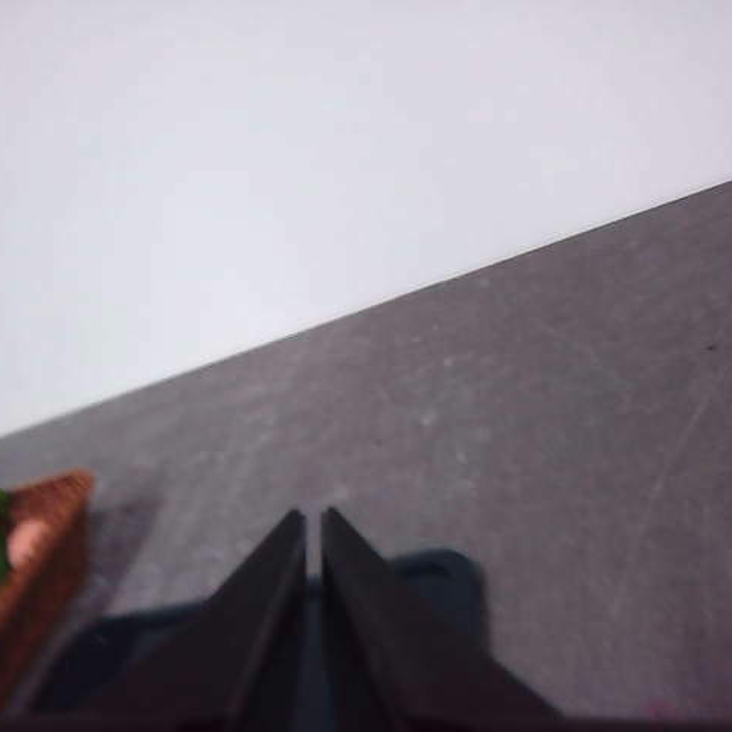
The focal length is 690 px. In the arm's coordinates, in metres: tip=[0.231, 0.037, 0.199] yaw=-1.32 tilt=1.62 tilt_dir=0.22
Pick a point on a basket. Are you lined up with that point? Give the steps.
Basket: pixel (8, 612)
Spot straight below the gripper: below the picture
Gap right in the picture ≈ -0.250 m
Gap up in the picture ≈ 0.238 m
Picture right, in the arm's axes = (cos(yaw), sin(yaw)) = (cos(-1.32), sin(-1.32)) = (0.248, -0.969)
Picture up, in the arm's axes = (-sin(yaw), cos(yaw)) = (0.969, 0.248)
Move = gap right * picture right + gap up * picture up = -0.250 * (0.248, -0.969) + 0.238 * (0.969, 0.248) = (0.169, 0.301) m
Target = tip + move = (0.231, 0.037) + (0.169, 0.301) = (0.400, 0.338) m
Length of the move = sqrt(0.169^2 + 0.301^2) = 0.345 m
Lined up (within 0.02 m)? 0.345 >= 0.02, so no
